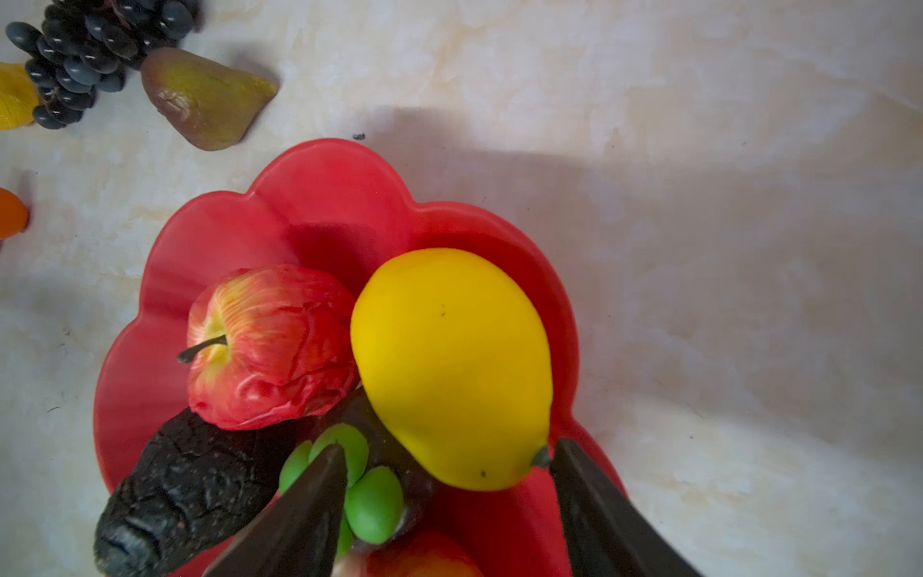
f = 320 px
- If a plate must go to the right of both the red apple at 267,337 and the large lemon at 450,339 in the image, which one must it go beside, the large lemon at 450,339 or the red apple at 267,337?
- the large lemon
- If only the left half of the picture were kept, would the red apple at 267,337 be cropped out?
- no
